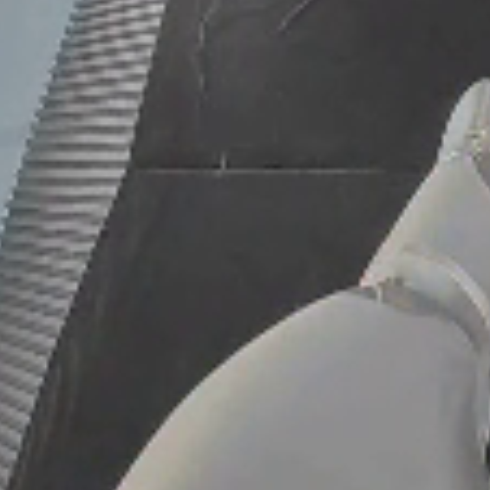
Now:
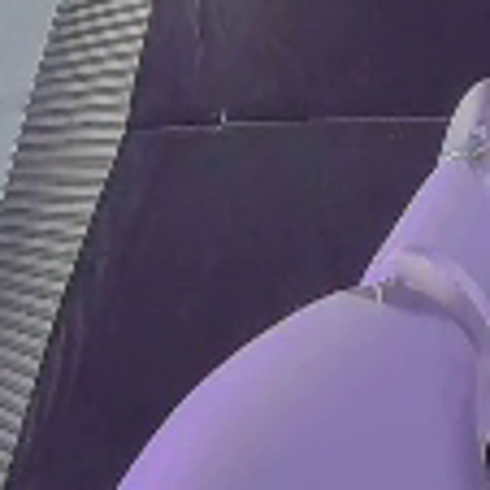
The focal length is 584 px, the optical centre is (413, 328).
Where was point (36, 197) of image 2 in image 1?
[36, 231]
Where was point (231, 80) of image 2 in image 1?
[233, 126]
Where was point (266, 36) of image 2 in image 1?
[268, 85]
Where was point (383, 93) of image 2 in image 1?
[384, 146]
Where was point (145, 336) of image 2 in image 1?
[142, 377]
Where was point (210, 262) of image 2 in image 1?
[208, 307]
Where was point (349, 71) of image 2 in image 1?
[350, 123]
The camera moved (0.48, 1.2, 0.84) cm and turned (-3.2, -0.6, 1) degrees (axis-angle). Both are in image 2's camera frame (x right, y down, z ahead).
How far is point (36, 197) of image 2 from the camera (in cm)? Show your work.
In image 1: (36, 231)
Lens distortion: too large to triangulate
Estimated depth ≈ 114.2 cm
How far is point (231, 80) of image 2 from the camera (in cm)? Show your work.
In image 1: (233, 126)
Lens distortion: too large to triangulate
Estimated depth ≈ 91.6 cm
